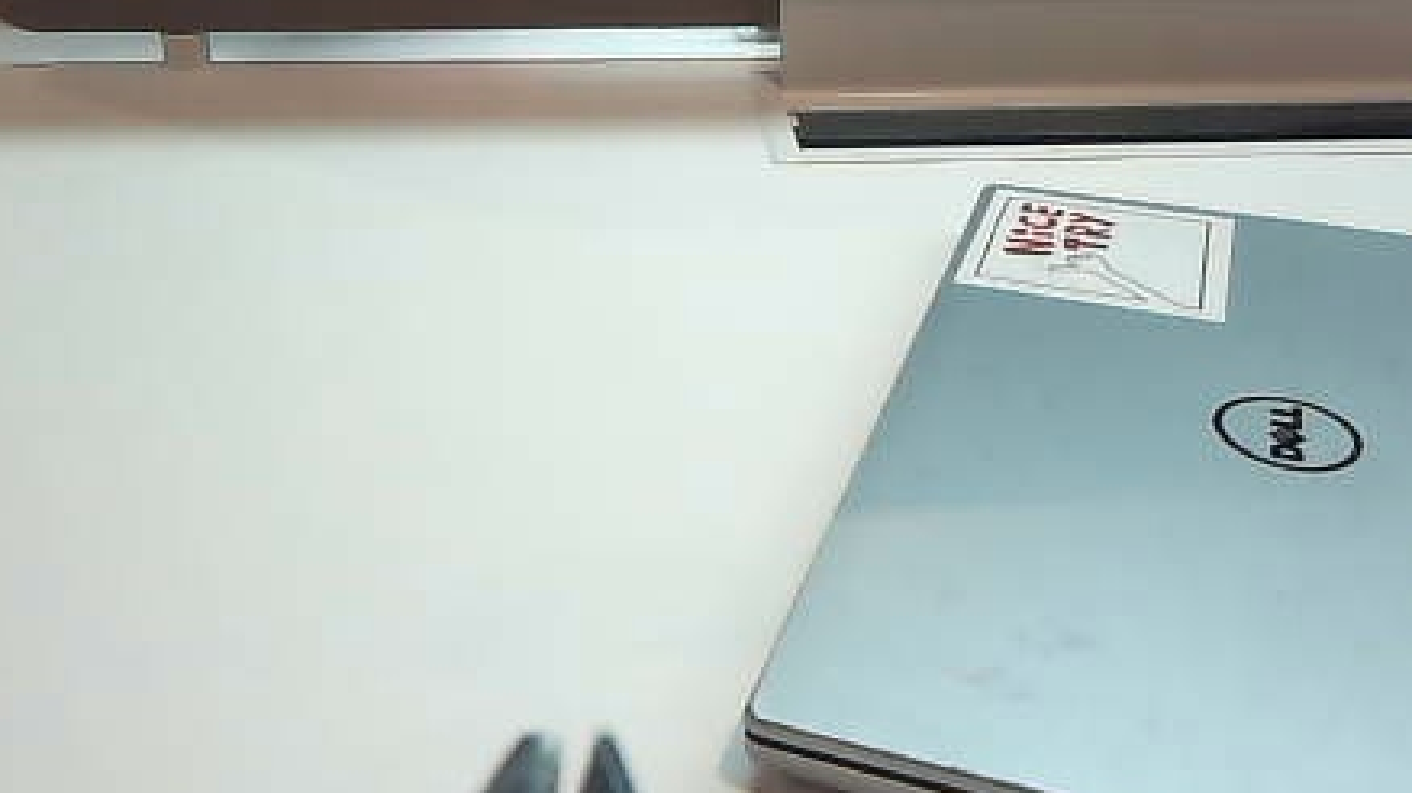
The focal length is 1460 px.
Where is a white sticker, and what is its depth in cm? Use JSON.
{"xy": [1046, 243], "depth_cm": 55.6}
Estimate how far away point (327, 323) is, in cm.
53.5
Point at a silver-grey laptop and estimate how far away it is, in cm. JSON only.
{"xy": [1268, 559], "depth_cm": 37.5}
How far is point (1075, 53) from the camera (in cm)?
80.0
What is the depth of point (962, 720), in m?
0.319
